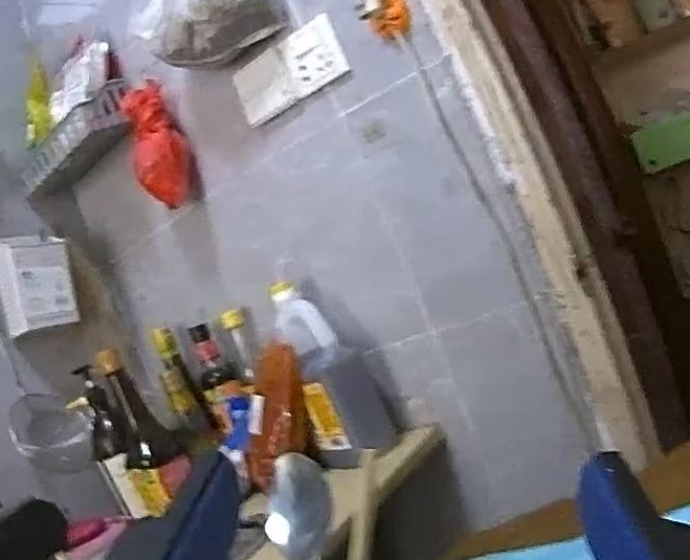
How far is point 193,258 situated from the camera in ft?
3.284

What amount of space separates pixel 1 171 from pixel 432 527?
932 millimetres

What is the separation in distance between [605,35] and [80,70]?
1.485 meters

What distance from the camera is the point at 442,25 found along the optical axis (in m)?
0.712

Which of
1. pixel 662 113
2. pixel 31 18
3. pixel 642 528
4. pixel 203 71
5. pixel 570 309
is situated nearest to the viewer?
pixel 642 528

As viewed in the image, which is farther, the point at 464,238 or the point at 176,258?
the point at 176,258

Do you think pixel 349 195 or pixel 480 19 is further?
pixel 349 195

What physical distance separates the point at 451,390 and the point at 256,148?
1.394ft

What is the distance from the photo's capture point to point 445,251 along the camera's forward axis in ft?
2.539

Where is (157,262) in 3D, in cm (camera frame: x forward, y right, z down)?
(104.9, -31.5, -3.0)

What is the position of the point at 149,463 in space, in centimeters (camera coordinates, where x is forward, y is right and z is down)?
(83.8, -27.4, 25.0)

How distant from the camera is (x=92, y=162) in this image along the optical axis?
106.5 centimetres

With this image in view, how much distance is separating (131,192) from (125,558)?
1.032 m

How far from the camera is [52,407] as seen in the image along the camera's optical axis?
960mm

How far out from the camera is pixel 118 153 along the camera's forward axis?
3.427ft

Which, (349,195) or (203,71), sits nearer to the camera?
(349,195)

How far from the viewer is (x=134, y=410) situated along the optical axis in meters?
0.866

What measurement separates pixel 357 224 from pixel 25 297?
53.8 cm

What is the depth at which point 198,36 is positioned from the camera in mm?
787

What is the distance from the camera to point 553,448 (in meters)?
0.756

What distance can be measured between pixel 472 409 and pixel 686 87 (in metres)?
1.446

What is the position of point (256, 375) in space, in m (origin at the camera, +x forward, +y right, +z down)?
(0.868, -0.122, 0.129)

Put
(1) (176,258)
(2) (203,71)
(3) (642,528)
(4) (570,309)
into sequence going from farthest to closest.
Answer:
(1) (176,258) > (2) (203,71) > (4) (570,309) > (3) (642,528)
